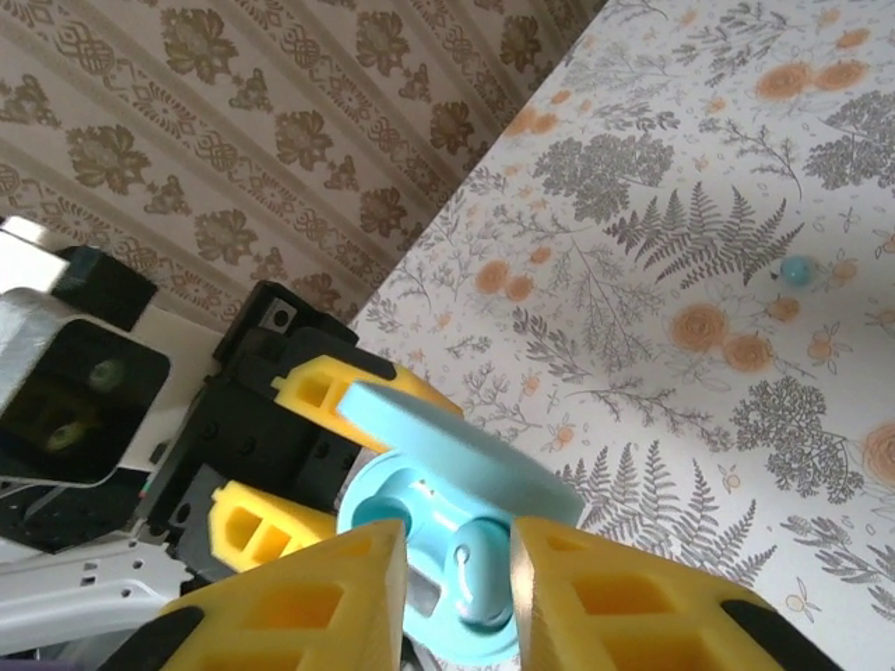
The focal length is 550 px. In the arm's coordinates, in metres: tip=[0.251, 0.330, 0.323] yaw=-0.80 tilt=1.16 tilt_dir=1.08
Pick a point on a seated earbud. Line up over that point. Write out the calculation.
Seated earbud: pixel (480, 565)
Going straight down, the gripper lands at: (769, 660)
Offset right in the picture: about -0.013 m
Offset up in the picture: about 0.003 m
Picture right, in the arm's axes = (cos(yaw), sin(yaw)) = (cos(-0.80), sin(-0.80)) = (0.697, -0.717)
Picture up, in the arm's axes = (-sin(yaw), cos(yaw)) = (0.717, 0.697)
Move = offset right * picture right + offset up * picture up = -0.013 * (0.697, -0.717) + 0.003 * (0.717, 0.697) = (-0.007, 0.011) m
Goal = tip + move = (0.251, 0.330) + (-0.007, 0.011) = (0.244, 0.341) m
Distance to move = sqrt((-0.007)^2 + 0.011^2) = 0.013 m
Lined up to begin with (within 0.02 m)? 0.013 < 0.02, so yes
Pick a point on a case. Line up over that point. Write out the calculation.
Case: pixel (418, 519)
Going straight down, the gripper lands at: (769, 660)
Offset right in the picture: about -0.031 m
Offset up in the picture: about 0.017 m
Picture right, in the arm's axes = (cos(yaw), sin(yaw)) = (cos(-0.80), sin(-0.80)) = (0.697, -0.717)
Picture up, in the arm's axes = (-sin(yaw), cos(yaw)) = (0.717, 0.697)
Move = offset right * picture right + offset up * picture up = -0.031 * (0.697, -0.717) + 0.017 * (0.717, 0.697) = (-0.009, 0.034) m
Goal = tip + move = (0.251, 0.330) + (-0.009, 0.034) = (0.242, 0.364) m
Distance to move = sqrt((-0.009)^2 + 0.034^2) = 0.035 m
Lined up to begin with (within 0.02 m)? 0.035 >= 0.02, so no
